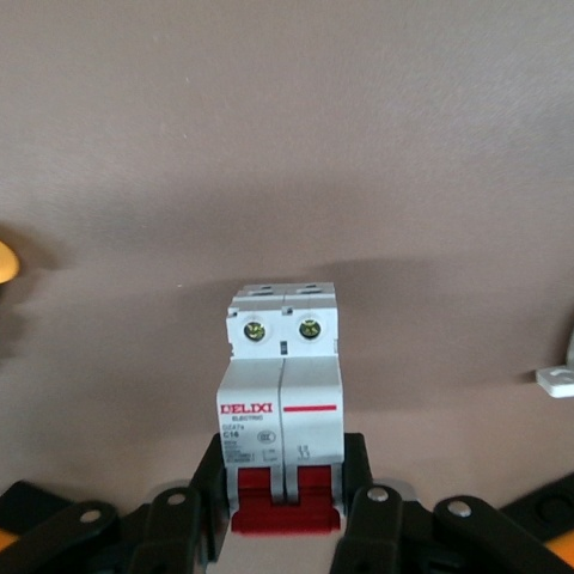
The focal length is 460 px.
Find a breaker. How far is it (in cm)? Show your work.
Pixel: (280, 394)
Edges: (218, 410), (342, 406)
Size in pixels = sqrt((342 - 218)^2 + (410 - 406)^2) = 124 px
True size: about 3.6 cm
Depth = focal length * true size / size in pixels = 460 * 3.6 / 124 = 13.4 cm
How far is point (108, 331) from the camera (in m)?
0.236
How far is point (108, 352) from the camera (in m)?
0.239
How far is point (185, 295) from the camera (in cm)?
22.9
